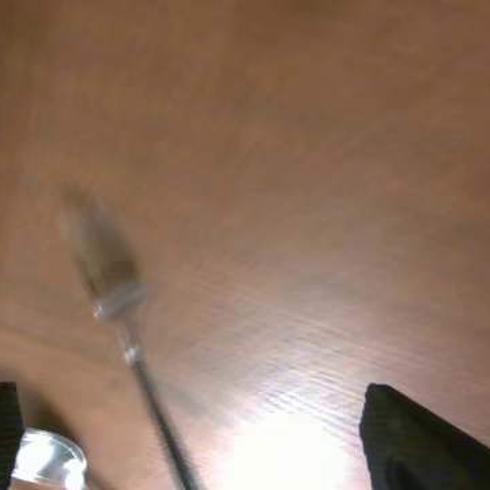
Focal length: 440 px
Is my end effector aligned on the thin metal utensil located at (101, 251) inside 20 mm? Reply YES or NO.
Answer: NO.
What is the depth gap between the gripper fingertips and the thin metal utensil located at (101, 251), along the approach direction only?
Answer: 0.112 m.
